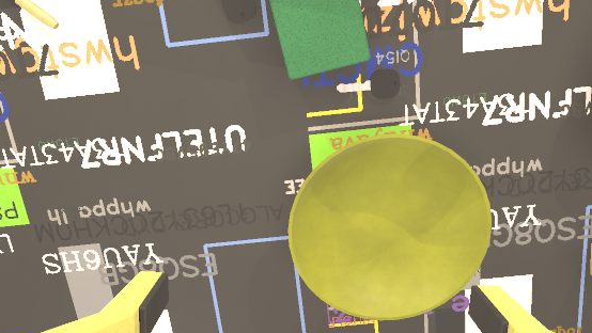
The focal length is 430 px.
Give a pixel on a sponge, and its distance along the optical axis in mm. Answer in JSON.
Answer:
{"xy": [316, 17], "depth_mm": 338}

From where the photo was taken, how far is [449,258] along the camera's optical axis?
1.329ft

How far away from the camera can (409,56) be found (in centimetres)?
37.3

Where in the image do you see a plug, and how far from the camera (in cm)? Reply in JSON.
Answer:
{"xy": [31, 8], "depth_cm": 35.4}

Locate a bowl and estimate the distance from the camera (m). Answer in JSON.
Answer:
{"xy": [389, 226], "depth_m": 0.415}

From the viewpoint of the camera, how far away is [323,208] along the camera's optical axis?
404 millimetres

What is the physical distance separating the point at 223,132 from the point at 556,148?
30.7 centimetres

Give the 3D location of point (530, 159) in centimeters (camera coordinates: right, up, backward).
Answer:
(21.8, 0.7, -40.0)

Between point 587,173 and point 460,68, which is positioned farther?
point 587,173

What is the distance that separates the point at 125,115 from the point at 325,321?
28.4cm

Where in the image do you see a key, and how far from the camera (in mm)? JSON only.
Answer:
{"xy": [376, 84], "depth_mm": 377}

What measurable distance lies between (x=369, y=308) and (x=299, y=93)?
0.211 meters

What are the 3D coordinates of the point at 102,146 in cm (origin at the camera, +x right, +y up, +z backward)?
(-17.9, 1.8, -39.7)

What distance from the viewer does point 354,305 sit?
1.327ft

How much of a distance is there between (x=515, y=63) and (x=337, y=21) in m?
0.165

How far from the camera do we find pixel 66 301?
1.457ft

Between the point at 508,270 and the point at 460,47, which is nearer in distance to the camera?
the point at 460,47

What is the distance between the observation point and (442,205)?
0.402 meters

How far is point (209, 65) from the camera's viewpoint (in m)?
0.376

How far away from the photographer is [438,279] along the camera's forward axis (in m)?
0.406
